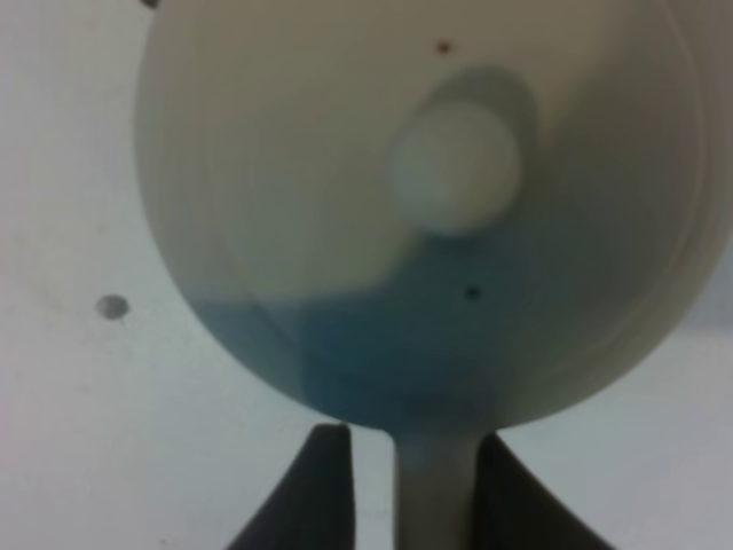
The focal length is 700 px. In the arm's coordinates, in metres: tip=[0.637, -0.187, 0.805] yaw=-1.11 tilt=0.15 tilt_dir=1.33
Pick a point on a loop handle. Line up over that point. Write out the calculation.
Loop handle: pixel (435, 504)
Spot straight below the gripper: (394, 355)
Offset right in the image ~ 0.009 m
Offset up in the image ~ 0.000 m
Image right, in the arm's axes = (cos(yaw), sin(yaw)) = (cos(-1.11), sin(-1.11)) = (0.445, -0.896)
Image up, in the arm's axes = (-sin(yaw), cos(yaw)) = (0.896, 0.445)
Move = offset right * image right + offset up * image up = 0.009 * (0.445, -0.896) + 0.000 * (0.896, 0.445) = (0.004, -0.008) m
New position = tip + move = (0.637, -0.187) + (0.004, -0.008) = (0.641, -0.195) m
Distance to move = sqrt(0.004**2 + (-0.008)**2) = 0.009 m
Lined up before moving (within 0.02 m)? 0.009 < 0.02, so yes
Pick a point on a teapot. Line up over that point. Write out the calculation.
Teapot: pixel (344, 172)
Spot straight below the gripper: (394, 355)
Offset right in the image ~ -0.012 m
Offset up in the image ~ 0.042 m
Image right, in the arm's axes = (cos(yaw), sin(yaw)) = (cos(-1.11), sin(-1.11)) = (0.445, -0.896)
Image up, in the arm's axes = (-sin(yaw), cos(yaw)) = (0.896, 0.445)
Move = offset right * image right + offset up * image up = -0.012 * (0.445, -0.896) + 0.042 * (0.896, 0.445) = (0.032, 0.029) m
New position = tip + move = (0.637, -0.187) + (0.032, 0.029) = (0.669, -0.158) m
Distance to move = sqrt(0.032**2 + 0.029**2) = 0.043 m
Lined up before moving (within 0.02 m)? 0.043 >= 0.02, so no
